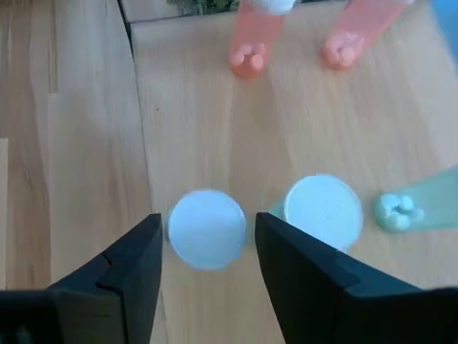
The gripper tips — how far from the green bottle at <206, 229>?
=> 0.8 cm
